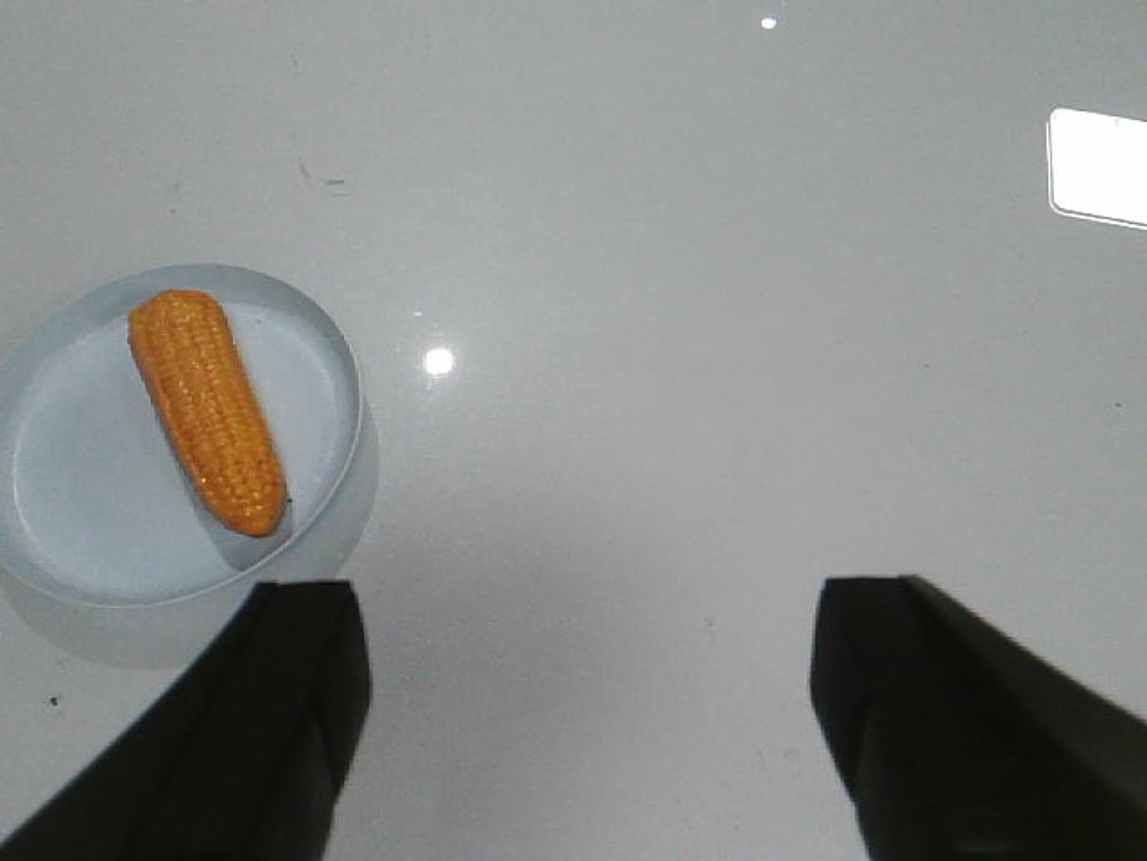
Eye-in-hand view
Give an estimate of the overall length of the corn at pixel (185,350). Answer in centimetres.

13

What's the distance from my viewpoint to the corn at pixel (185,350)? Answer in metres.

0.42

